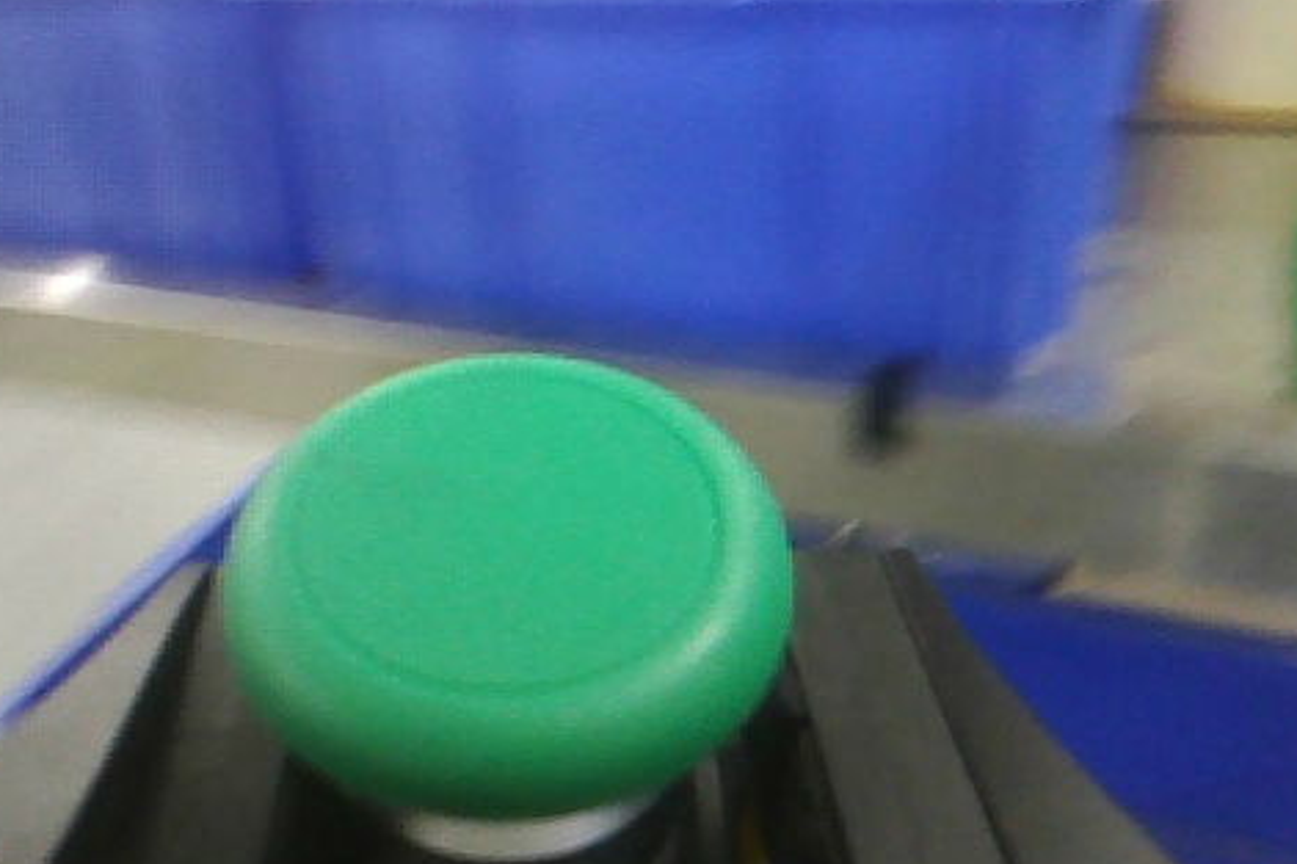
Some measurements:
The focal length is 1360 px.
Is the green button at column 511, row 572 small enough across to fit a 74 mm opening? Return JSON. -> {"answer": true}
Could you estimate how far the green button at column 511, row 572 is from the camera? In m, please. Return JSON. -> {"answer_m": 0.085}
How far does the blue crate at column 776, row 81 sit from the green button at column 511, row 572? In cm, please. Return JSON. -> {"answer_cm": 45.5}
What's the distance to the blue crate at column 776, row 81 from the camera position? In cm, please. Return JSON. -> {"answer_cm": 52.0}
